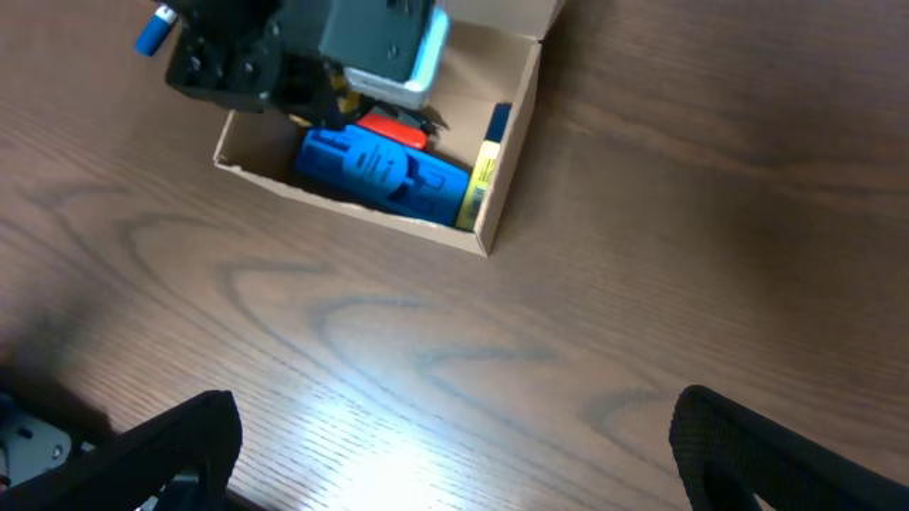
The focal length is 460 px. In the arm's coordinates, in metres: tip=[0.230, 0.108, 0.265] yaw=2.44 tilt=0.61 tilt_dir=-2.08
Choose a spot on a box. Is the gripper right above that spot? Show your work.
Box: pixel (490, 58)
Going straight down, the gripper lands at: (497, 357)
Gap right in the picture ≈ 0.000 m
Gap up in the picture ≈ 0.214 m
Picture right, in the arm's axes = (cos(yaw), sin(yaw)) = (cos(2.44), sin(2.44)) = (-0.764, 0.645)
Picture up, in the arm's axes = (-sin(yaw), cos(yaw)) = (-0.645, -0.764)
Move = gap right × picture right + gap up × picture up = 0.000 × (-0.764, 0.645) + 0.214 × (-0.645, -0.764) = (-0.138, -0.163) m
Goal = tip + move = (0.230, 0.108) + (-0.138, -0.163) = (0.092, -0.055) m
Distance to move = √((-0.138)² + (-0.163)²) = 0.214 m
Lined up (within 0.02 m)? 0.214 ≥ 0.02, so no
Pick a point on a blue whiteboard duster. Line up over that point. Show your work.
Blue whiteboard duster: pixel (389, 175)
Going straight down, the gripper lands at: (497, 357)
Gap right in the picture ≈ -0.082 m
Gap up in the picture ≈ 0.142 m
Picture right, in the arm's axes = (cos(yaw), sin(yaw)) = (cos(2.44), sin(2.44)) = (-0.764, 0.645)
Picture up, in the arm's axes = (-sin(yaw), cos(yaw)) = (-0.645, -0.764)
Move = gap right × picture right + gap up × picture up = -0.082 × (-0.764, 0.645) + 0.142 × (-0.645, -0.764) = (-0.029, -0.161) m
Goal = tip + move = (0.230, 0.108) + (-0.029, -0.161) = (0.201, -0.053) m
Distance to move = √((-0.029)² + (-0.161)²) = 0.164 m
Already lined up (within 0.02 m)? 0.164 ≥ 0.02, so no
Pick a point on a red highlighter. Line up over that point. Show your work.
Red highlighter: pixel (387, 125)
Going straight down, the gripper lands at: (497, 357)
Gap right in the picture ≈ -0.087 m
Gap up in the picture ≈ 0.187 m
Picture right, in the arm's axes = (cos(yaw), sin(yaw)) = (cos(2.44), sin(2.44)) = (-0.764, 0.645)
Picture up, in the arm's axes = (-sin(yaw), cos(yaw)) = (-0.645, -0.764)
Move = gap right × picture right + gap up × picture up = -0.087 × (-0.764, 0.645) + 0.187 × (-0.645, -0.764) = (-0.054, -0.199) m
Goal = tip + move = (0.230, 0.108) + (-0.054, -0.199) = (0.176, -0.091) m
Distance to move = √((-0.054)² + (-0.199)²) = 0.206 m
Already lined up (within 0.02 m)? 0.206 ≥ 0.02, so no
